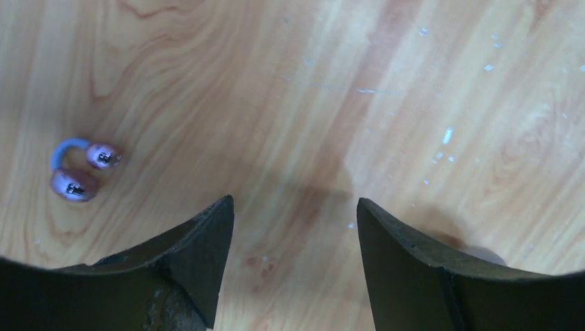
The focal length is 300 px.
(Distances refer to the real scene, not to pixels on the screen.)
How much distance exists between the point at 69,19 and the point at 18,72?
3.1 centimetres

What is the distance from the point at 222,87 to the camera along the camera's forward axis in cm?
13.5

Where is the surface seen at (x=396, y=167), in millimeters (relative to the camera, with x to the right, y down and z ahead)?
(52, -1, 159)

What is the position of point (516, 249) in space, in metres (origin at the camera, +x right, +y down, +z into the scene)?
(0.138, 0.052, 0.187)

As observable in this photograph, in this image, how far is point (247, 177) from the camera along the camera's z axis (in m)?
0.15

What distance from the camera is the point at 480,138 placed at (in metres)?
0.16

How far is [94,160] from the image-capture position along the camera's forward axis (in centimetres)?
12.8

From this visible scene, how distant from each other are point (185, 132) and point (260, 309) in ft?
0.36

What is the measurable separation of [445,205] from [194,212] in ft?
0.45

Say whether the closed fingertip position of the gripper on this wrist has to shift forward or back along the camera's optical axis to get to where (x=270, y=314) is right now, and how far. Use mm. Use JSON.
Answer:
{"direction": "forward", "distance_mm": 28}

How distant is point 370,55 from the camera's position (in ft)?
0.46

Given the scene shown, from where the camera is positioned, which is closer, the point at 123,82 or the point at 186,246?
the point at 186,246

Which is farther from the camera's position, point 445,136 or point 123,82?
point 445,136

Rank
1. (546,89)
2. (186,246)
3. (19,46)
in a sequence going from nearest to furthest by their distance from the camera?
(186,246)
(19,46)
(546,89)

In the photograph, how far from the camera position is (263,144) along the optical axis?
5.74 inches

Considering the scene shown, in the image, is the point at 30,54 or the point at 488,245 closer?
the point at 30,54

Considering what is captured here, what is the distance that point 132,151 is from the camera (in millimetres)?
139

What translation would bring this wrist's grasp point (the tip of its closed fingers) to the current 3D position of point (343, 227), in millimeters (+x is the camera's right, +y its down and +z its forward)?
(27, 15, 16)

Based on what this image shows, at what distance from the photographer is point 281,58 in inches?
5.31

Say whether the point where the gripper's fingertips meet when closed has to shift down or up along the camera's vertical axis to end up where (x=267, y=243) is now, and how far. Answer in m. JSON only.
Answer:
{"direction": "down", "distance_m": 0.024}

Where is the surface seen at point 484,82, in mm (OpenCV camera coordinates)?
(95, -44, 151)

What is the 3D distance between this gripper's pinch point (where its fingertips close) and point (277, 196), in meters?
0.01

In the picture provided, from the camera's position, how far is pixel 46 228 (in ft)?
0.47

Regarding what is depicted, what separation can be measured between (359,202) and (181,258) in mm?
91

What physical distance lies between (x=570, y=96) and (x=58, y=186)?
254mm

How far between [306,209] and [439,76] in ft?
0.31

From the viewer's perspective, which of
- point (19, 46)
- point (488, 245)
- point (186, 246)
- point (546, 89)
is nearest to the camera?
point (186, 246)
